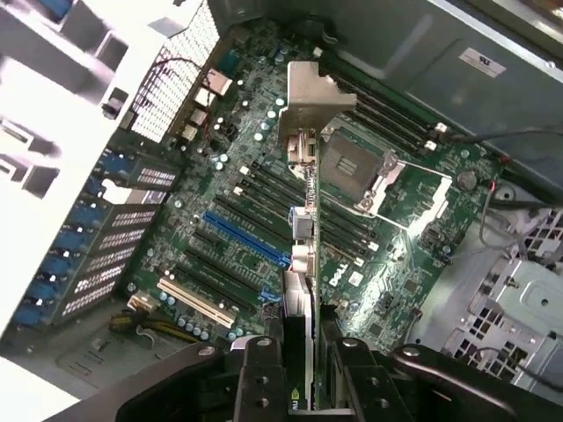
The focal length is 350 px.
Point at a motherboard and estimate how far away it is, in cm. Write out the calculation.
Location: (209, 264)
Endpoints: (181, 148), (429, 290)
Apparent size = √((429 - 181)² + (290 - 148)²) = 286 px
Actual size ≈ 29.4 cm
Distance from the camera = focal length · actual size / apparent size = 350 · 29.4 / 286 = 36.0 cm
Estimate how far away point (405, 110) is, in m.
0.349
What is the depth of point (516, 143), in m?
0.316
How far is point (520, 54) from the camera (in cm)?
20.7
